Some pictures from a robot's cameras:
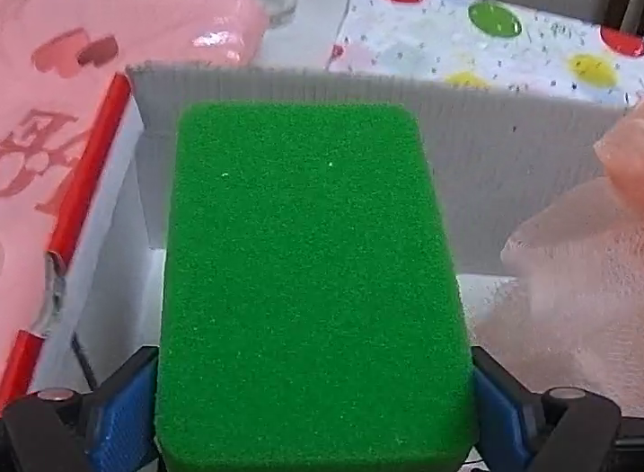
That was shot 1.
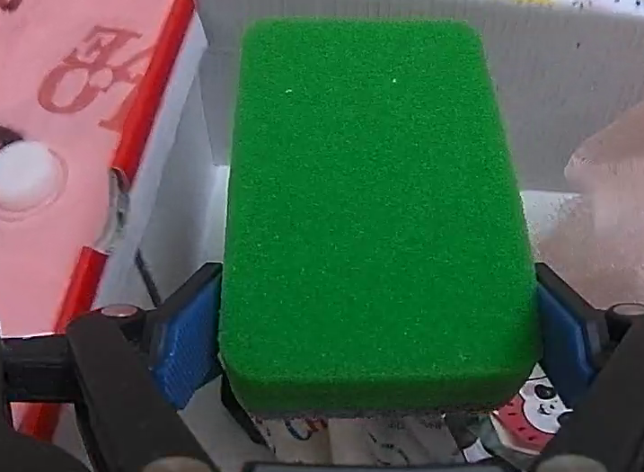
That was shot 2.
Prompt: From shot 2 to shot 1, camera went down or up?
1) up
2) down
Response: 1

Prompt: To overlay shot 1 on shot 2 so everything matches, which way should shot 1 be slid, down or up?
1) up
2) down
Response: 1

